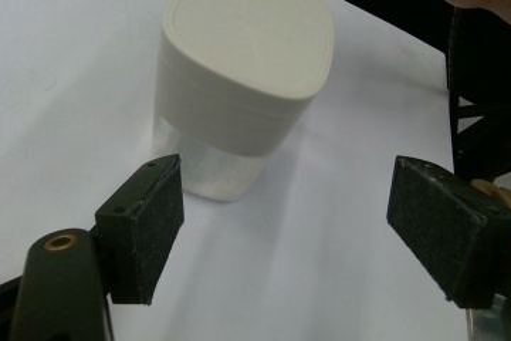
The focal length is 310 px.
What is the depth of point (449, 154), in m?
0.321
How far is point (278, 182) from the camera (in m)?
0.238
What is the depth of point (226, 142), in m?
0.146
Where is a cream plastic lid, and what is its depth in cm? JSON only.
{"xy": [250, 43], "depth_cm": 13.0}
